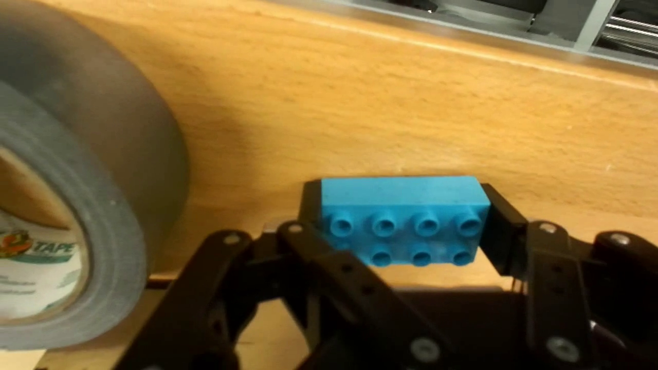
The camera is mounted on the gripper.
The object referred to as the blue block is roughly 6.6 cm long.
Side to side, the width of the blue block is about 3.6 cm.
